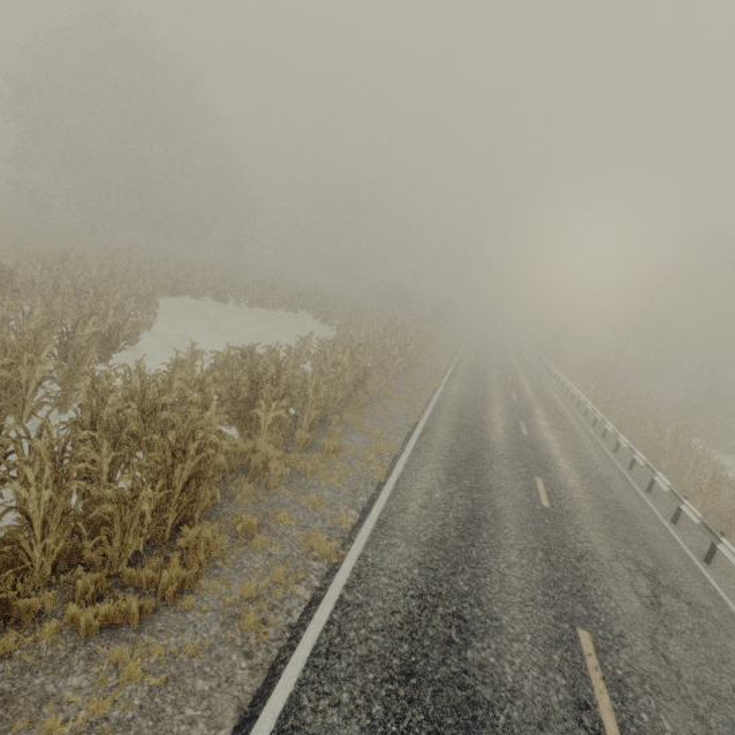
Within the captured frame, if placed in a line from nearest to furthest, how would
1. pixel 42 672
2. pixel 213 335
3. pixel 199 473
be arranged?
1. pixel 42 672
2. pixel 199 473
3. pixel 213 335

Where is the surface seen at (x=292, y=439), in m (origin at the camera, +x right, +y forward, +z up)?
(-1.84, 10.76, -1.77)

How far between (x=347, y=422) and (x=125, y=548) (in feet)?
25.5

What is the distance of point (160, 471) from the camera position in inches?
239

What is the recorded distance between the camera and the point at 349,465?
408 inches

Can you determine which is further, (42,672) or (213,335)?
(213,335)

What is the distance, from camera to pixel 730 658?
702 centimetres

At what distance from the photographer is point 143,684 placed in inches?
177

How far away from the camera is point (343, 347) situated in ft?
56.7

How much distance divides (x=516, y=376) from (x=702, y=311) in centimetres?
2695

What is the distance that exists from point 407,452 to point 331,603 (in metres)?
5.95

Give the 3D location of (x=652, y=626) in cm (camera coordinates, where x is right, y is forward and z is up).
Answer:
(472, 719, -429)

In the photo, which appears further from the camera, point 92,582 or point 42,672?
point 92,582

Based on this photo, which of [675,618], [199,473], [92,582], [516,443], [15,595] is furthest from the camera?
[516,443]

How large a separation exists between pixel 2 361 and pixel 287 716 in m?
7.68

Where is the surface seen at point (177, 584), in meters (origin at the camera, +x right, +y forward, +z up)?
(-2.34, 5.45, -2.67)

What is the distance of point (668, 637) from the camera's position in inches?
277

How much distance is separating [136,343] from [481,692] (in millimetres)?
15762

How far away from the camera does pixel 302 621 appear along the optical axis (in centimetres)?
565

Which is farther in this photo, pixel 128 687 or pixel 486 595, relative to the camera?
pixel 486 595

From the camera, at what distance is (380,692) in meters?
4.86
